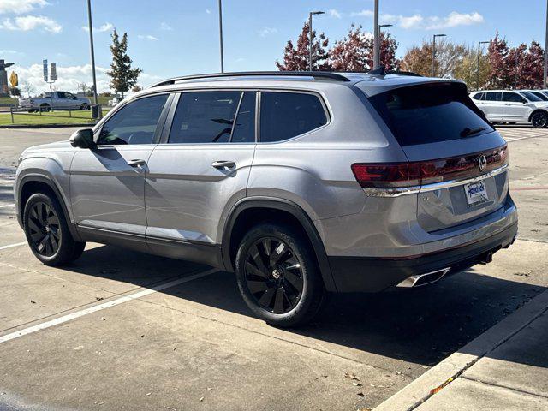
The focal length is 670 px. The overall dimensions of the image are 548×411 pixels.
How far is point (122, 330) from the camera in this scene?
4.99m

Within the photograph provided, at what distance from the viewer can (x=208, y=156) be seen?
5.14 meters

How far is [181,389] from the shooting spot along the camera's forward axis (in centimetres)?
398

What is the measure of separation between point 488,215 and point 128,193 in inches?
117

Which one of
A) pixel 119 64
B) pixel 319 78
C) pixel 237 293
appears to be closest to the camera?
pixel 319 78

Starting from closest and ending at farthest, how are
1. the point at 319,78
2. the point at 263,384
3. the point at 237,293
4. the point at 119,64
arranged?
the point at 263,384, the point at 319,78, the point at 237,293, the point at 119,64

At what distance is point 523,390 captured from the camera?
3713 millimetres

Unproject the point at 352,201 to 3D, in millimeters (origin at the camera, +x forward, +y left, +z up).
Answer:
(4320, -508, 25)

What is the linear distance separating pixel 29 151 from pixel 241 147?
290 centimetres

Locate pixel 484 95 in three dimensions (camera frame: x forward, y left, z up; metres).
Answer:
(30.86, -9.73, 5.09)

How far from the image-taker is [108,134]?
6.12 m

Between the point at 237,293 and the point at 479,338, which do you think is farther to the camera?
the point at 237,293

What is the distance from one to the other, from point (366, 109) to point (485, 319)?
6.32ft

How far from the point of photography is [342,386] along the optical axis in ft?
13.1

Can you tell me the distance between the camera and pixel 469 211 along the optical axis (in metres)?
4.63

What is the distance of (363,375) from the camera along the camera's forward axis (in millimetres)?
4148

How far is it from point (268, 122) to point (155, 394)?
2.13 meters

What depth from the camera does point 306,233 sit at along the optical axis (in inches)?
181

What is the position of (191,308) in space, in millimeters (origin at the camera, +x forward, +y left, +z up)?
(5469, 678, -847)

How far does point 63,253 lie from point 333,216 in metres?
3.35

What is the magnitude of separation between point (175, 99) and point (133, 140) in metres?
0.58

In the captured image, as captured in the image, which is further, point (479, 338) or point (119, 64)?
point (119, 64)
